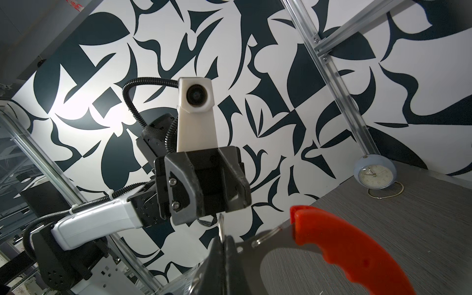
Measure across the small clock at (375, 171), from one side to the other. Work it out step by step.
Actual size: about 8.9 cm
Opposite edges: (375, 154), (375, 188)
Size in pixels = 188 - 154 = 34 px
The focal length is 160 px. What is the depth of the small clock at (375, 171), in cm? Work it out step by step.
Distance = focal length * actual size / size in pixels = 160 * 8.9 / 34 = 41.9 cm
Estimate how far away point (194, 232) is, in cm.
69.8
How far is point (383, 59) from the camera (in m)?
0.39
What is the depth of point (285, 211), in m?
0.68
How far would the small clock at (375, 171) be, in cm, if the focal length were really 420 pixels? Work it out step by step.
Distance = focal length * actual size / size in pixels = 420 * 8.9 / 34 = 109.9 cm
